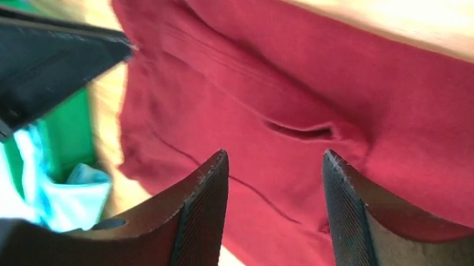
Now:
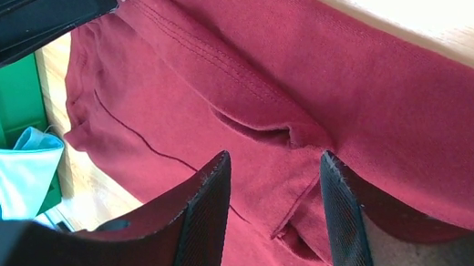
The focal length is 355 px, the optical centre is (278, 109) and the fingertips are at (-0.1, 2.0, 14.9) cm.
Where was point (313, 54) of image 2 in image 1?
[344, 67]
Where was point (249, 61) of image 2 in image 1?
[290, 78]
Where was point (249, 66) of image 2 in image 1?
[290, 83]
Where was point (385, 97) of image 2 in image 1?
[409, 96]
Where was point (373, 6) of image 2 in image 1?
[393, 25]
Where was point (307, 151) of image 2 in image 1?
[348, 144]
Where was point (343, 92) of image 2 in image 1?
[372, 96]
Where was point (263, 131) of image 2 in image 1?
[309, 131]
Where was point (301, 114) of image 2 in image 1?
[338, 116]
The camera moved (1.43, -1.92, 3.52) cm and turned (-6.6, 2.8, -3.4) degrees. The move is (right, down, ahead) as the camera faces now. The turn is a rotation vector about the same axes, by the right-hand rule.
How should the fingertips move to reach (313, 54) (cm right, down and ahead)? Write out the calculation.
In image 1: (344, 67)
Lens distortion: small
With the camera's turn undone = (344, 67) rotated by (6.6, -2.8, 3.4) degrees = (331, 29)
Disparity in y = 29 − 54 = -25 px
Pixels from centre = 29 − 109 = -80 px
Depth = (focal length × move down − pixels from centre × move ahead) / disparity = (355 × (-1.92) − (-80) × 3.52) / (-25) = (-681.6 − (-281.6)) / (-25) = -400 / (-25) = 16.0 cm
Right of the camera = (x − centre x) × depth / focal length = (313 − 278) × 16.0 / 355 = 1.6 cm
Down from the camera = (y − centre y) × depth / focal length = (54 − 109) × 16.0 / 355 = -2.5 cm
Offset = (right, down, depth) − fingertips = (1.6, -2.5, 16.0) − (-0.1, 2.0, 14.9) = (1.7, -4.5, 1.1) cm
Between the fingers? no
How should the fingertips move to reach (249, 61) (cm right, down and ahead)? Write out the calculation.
In image 1: (290, 78)
Lens distortion: small
With the camera's turn undone = (290, 78) rotated by (6.6, -2.8, 3.4) degrees = (276, 37)
Disparity in x = 276 − 249 = 27 px
Pixels from centre = 276 − 278 = -2 px
Depth = (focal length × move right − pixels from centre × move ahead) / disparity = (355 × 1.43 − (-2) × 3.52) / 27 = (507.65 − (-7.04)) / 27 = 514.69 / 27 = 19.1 cm
Right of the camera = (x − centre x) × depth / focal length = (249 − 278) × 19.1 / 355 = -1.6 cm
Down from the camera = (y − centre y) × depth / focal length = (61 − 109) × 19.1 / 355 = -2.6 cm
Offset = (right, down, depth) − fingertips = (-1.6, -2.6, 19.1) − (-0.1, 2.0, 14.9) = (-1.5, -4.6, 4.2) cm
Between the fingers? no
